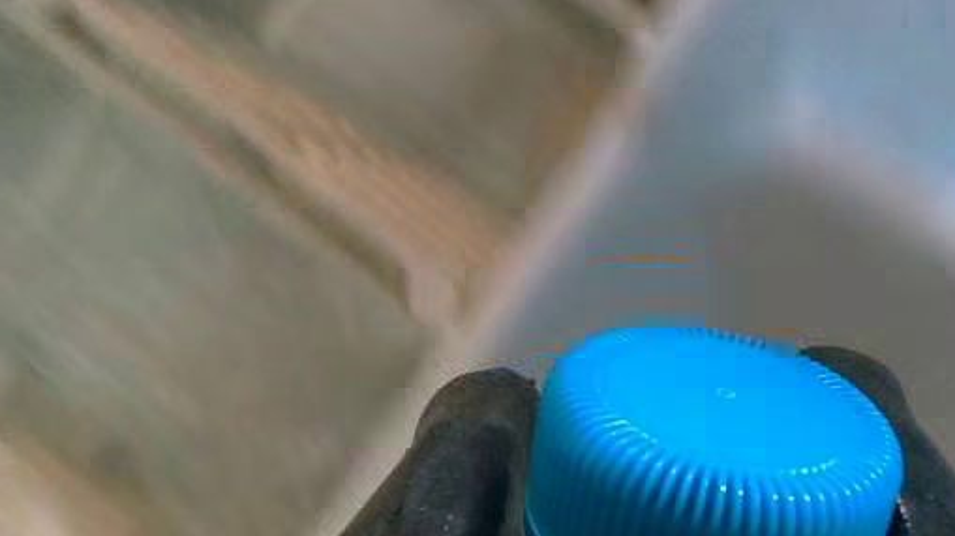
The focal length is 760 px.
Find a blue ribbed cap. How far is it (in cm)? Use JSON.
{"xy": [717, 478], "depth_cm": 5.6}
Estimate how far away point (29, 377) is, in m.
0.428
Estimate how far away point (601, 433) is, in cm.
6.1
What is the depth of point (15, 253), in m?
0.416
